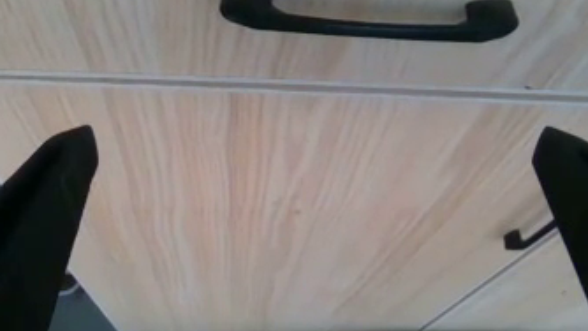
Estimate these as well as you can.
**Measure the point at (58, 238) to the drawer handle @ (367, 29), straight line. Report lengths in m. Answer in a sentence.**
The point at (58, 238) and the drawer handle @ (367, 29) sit about 0.168 m from each other.

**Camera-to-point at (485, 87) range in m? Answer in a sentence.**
From where the picture was taken, the point at (485, 87) is about 0.304 m away.

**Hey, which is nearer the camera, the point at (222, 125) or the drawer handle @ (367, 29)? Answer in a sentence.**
When the point at (222, 125) and the drawer handle @ (367, 29) are compared by distance to the camera, the closer is the drawer handle @ (367, 29).

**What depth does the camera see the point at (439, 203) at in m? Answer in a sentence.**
From the look of it, the point at (439, 203) is 0.433 m from the camera.

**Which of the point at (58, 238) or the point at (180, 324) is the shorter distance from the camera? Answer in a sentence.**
Looking at the point at (58, 238) and the point at (180, 324), the camera sits closer to the point at (58, 238).

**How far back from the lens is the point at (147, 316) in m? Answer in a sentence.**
From where the picture was taken, the point at (147, 316) is about 0.700 m away.

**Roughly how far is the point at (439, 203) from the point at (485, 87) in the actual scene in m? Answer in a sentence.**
Taking depth into account, the point at (439, 203) and the point at (485, 87) are 0.146 m apart.

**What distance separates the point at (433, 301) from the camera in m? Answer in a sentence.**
Relative to the camera, the point at (433, 301) sits at a depth of 0.680 m.

